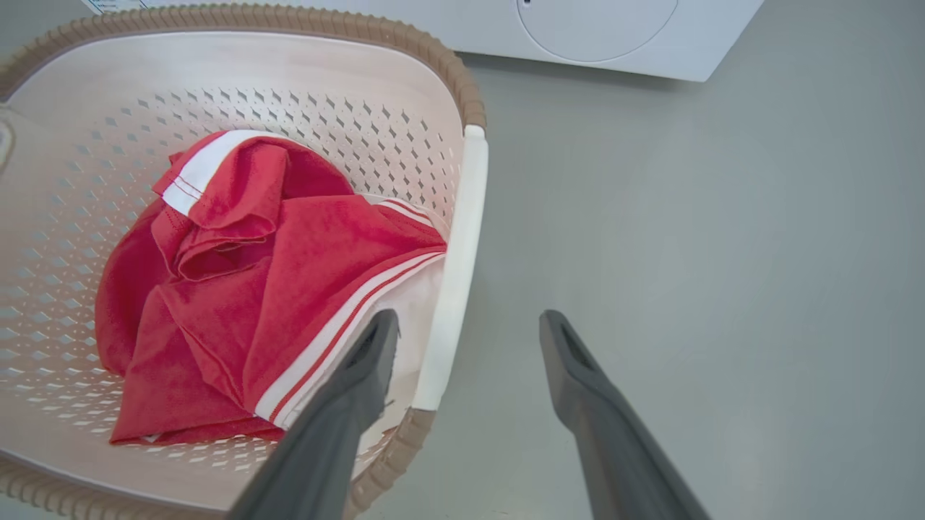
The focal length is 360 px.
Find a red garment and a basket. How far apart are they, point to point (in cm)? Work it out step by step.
Red garment: pixel (255, 262), depth: about 21.4 cm
Basket: pixel (139, 80), depth: about 21.2 cm
Offset in the image plane: about 13.5 cm
Depth offset = 21.4 - 21.2 = 0.2 cm
Total distance = sqrt(offset in the image plane^2 + depth offset^2) = sqrt(13.5^2 + 0.2^2) = 13.5 cm
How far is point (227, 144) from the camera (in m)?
0.219
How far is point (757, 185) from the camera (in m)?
0.269
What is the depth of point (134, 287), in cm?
23.2
